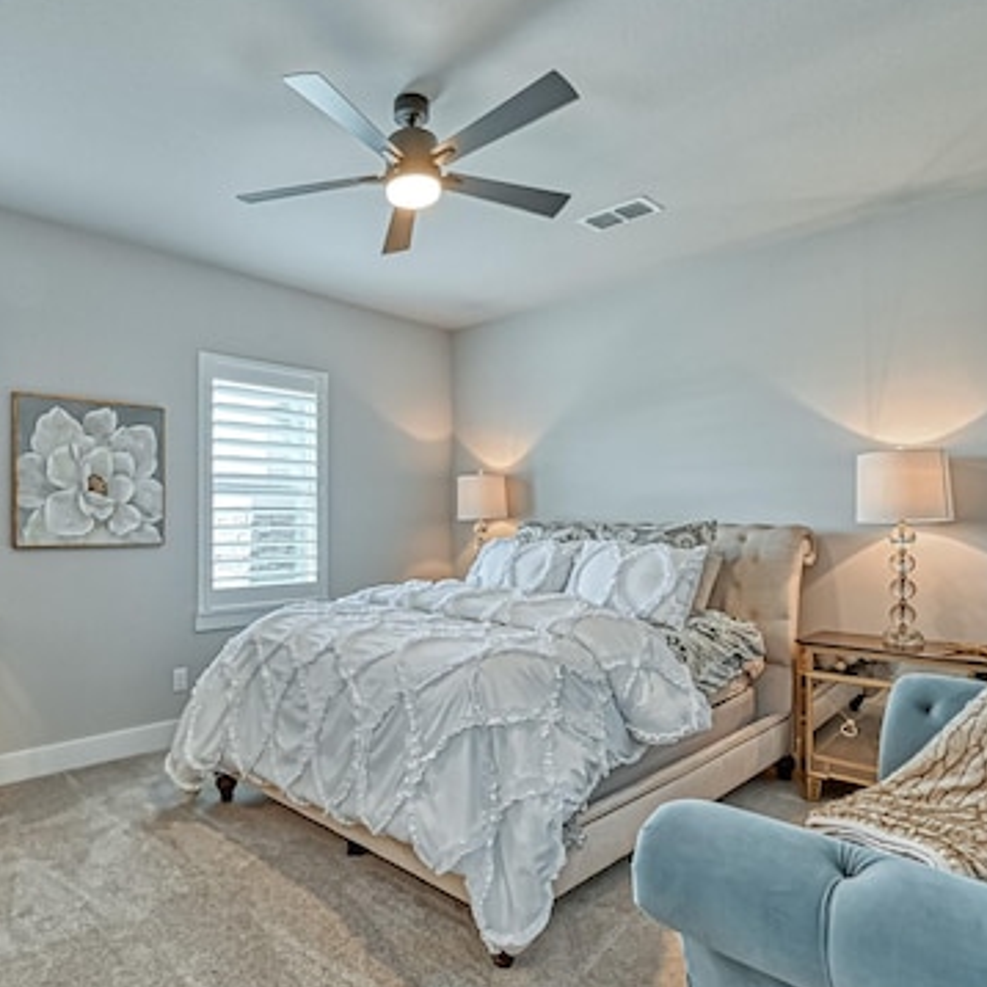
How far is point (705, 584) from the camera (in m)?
3.64
